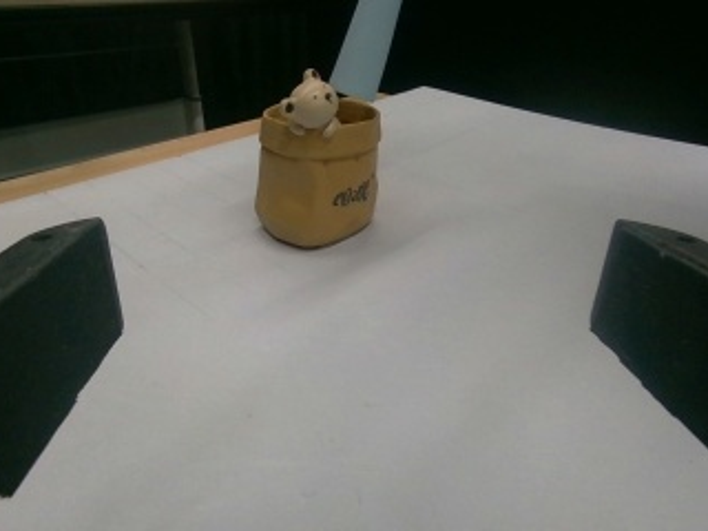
Input: Which has the larger depth value, the spot at pixel 226,259 or the spot at pixel 235,202?
Output: spot at pixel 235,202
Input: Depth reading at the spot at pixel 217,244, in centimeters? Just the number.
Output: 31.2
Input: distance from camera to the cup at pixel 319,184, in centimeters? Just the number.
Output: 28.7
